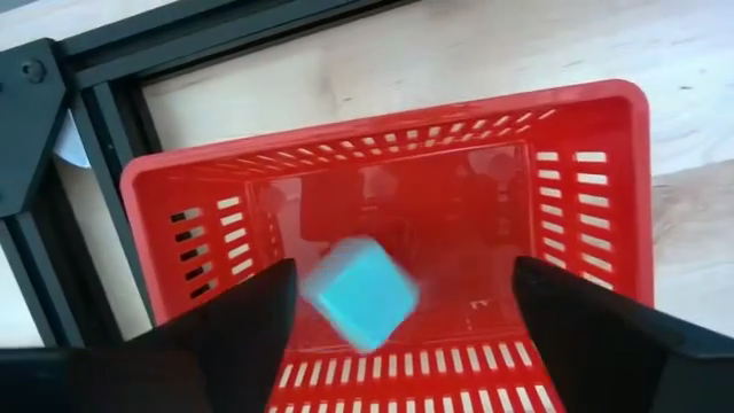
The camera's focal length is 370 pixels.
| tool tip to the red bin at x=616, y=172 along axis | 9 mm |
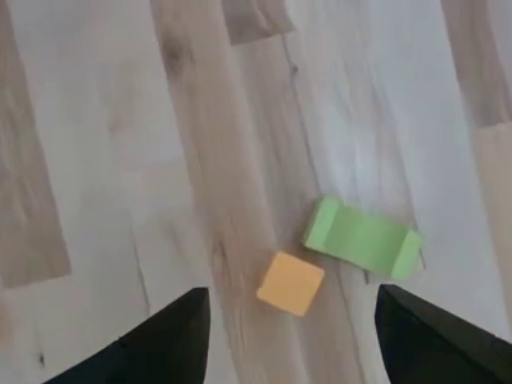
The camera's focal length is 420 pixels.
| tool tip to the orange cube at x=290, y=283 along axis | 111 mm |
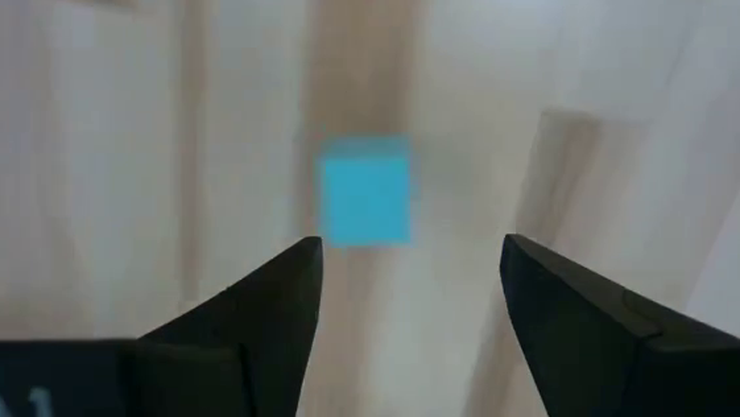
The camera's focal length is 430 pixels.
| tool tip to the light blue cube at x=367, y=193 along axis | 34 mm |
